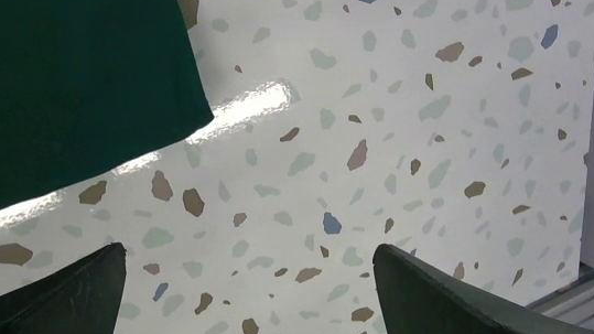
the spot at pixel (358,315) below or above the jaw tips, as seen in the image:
Below
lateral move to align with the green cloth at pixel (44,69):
Left 10.6 centimeters
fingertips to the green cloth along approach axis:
11.2 centimeters
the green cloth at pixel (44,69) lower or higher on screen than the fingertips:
Higher
